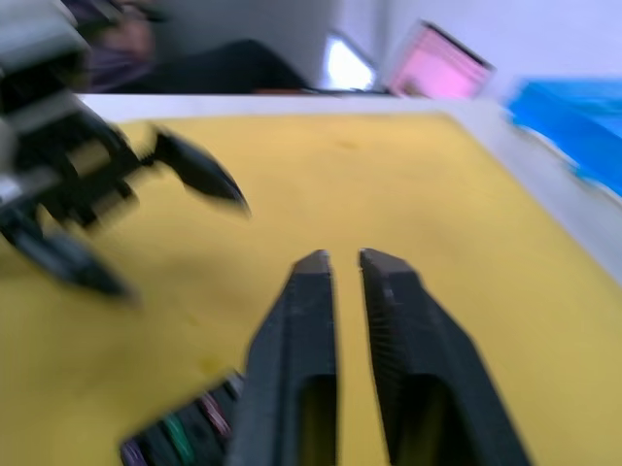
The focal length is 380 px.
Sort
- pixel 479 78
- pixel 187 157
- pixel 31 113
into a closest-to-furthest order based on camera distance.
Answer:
pixel 31 113 → pixel 187 157 → pixel 479 78

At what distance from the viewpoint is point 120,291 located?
212mm

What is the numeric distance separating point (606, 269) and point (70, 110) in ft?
1.41

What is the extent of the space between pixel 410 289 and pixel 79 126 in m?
0.19

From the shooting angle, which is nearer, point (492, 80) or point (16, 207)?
point (16, 207)

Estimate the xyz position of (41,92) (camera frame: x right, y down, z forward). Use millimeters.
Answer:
(-130, -66, 179)

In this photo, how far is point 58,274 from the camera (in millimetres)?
196

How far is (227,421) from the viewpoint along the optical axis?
0.18m

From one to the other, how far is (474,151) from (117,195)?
413 millimetres

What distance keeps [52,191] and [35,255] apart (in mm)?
35

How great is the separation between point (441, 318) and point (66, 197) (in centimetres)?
21.1

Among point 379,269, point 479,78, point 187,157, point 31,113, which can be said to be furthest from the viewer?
point 479,78

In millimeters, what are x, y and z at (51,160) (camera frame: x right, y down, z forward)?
(-134, -36, 192)

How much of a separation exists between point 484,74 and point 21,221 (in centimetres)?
95.5

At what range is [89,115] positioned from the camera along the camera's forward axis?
0.649ft

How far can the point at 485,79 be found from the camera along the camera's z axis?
89.3 centimetres

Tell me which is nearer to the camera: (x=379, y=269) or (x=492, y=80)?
(x=379, y=269)

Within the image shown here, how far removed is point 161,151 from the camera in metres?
0.23

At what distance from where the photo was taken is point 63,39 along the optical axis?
0.17 metres

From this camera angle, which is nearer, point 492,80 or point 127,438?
point 127,438

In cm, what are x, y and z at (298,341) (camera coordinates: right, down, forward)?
(-0.2, 1.8, 6.3)

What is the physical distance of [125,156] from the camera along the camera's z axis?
0.730 ft

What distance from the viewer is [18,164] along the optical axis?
186 mm
